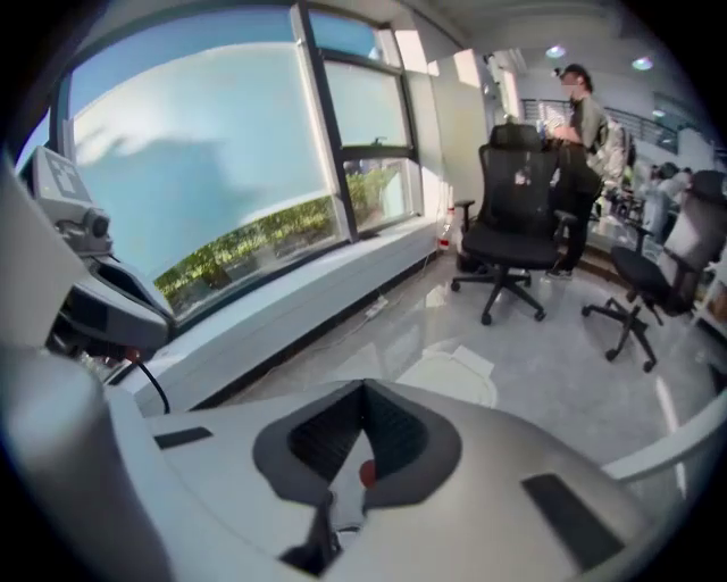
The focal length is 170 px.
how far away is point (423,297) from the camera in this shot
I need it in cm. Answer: It's 119.9 centimeters away.
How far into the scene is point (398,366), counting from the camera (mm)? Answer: Approximately 806 millimeters.
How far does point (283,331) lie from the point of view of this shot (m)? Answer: It's roughly 0.893 meters from the lens.
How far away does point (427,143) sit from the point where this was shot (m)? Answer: Depth: 1.213 meters.
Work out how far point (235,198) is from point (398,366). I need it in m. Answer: Somewhere around 1.304 meters.
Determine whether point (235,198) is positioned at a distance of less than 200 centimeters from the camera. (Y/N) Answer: Y
